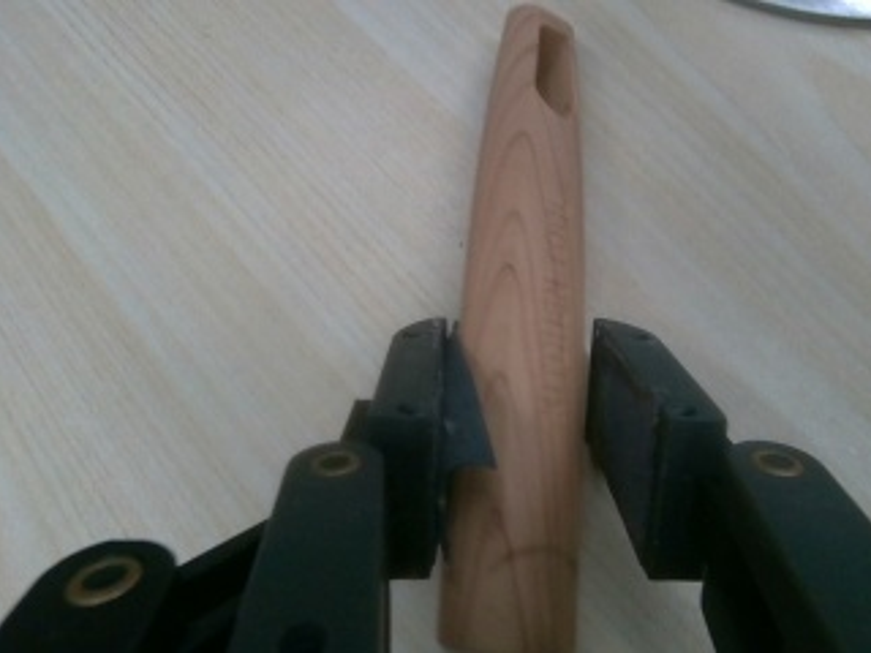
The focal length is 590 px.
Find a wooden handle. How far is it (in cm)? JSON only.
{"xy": [515, 504], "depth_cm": 8.1}
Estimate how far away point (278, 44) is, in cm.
13.8
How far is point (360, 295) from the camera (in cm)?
12.2
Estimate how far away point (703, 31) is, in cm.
13.2
